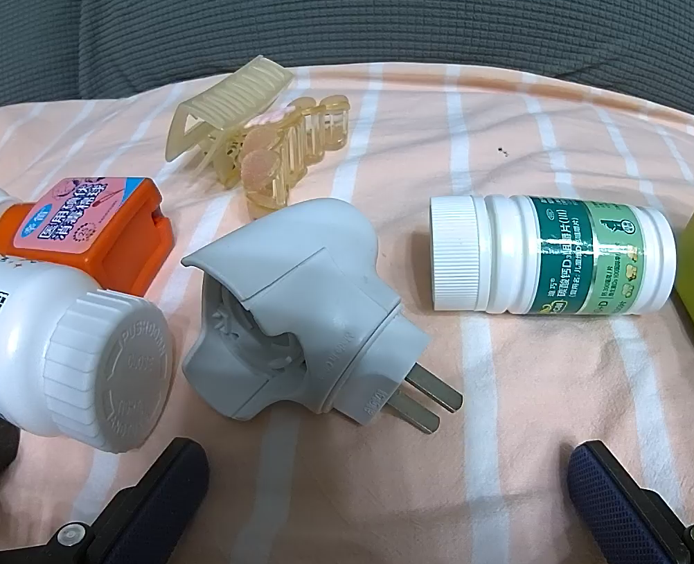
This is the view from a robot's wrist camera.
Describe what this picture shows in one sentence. Two dark gripper fingers reach over a peach and white striped cloth scattered with small household items, with a dark grey textured surface behind.
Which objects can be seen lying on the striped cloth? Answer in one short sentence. A claw hair clip, a grey plug adapter, an orange container, two white bottles and part of a yellow-green object are in view.
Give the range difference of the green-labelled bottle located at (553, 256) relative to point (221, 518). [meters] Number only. 0.020
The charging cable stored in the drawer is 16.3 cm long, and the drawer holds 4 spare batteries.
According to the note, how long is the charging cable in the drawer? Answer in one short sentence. The charging cable is 16.3 cm long.
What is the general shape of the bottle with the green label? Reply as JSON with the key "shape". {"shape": "cylinder"}
